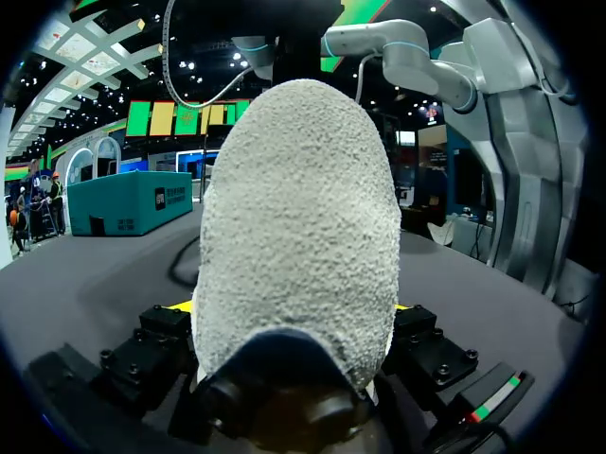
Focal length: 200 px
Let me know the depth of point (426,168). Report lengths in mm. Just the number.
3412
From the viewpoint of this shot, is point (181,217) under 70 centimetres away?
yes
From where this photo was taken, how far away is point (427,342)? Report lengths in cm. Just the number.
5.1
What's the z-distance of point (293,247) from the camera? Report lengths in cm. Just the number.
5.0
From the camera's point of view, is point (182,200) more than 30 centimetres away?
yes
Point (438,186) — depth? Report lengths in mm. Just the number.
3134
